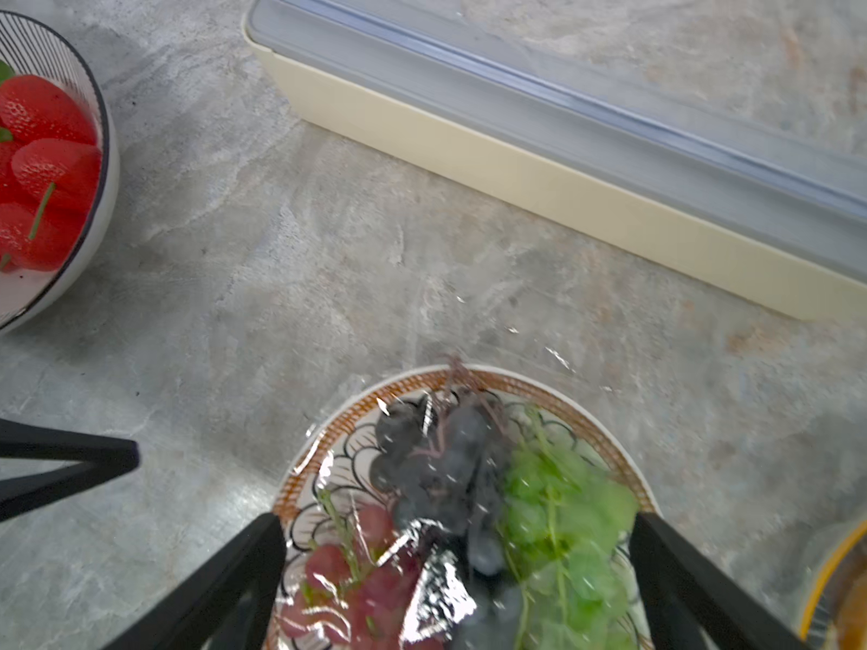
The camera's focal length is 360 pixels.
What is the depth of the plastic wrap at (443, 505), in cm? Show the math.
Physical span ≈ 18.2 cm
Edge pixels: (275, 505), (654, 505)
Span in pixels = 654 - 275 = 379 px
Distance from the camera = focal length * physical span / span in pixels = 360 * 18.2 / 379 = 17.3 cm
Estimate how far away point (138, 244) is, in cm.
24.4
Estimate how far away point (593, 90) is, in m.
0.18
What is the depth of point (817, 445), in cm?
21.2
